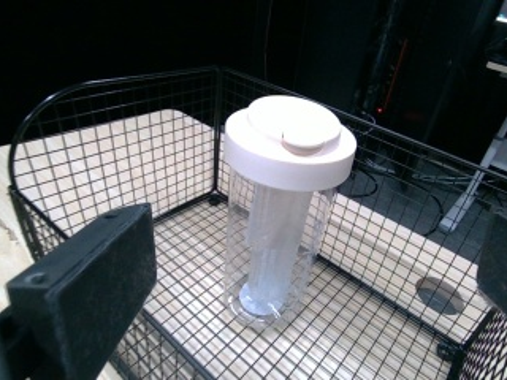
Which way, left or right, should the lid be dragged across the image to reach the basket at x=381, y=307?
Right.
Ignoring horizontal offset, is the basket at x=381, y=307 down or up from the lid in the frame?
Down.
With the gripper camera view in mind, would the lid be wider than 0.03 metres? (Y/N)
Y.
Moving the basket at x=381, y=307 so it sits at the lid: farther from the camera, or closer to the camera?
Closer.
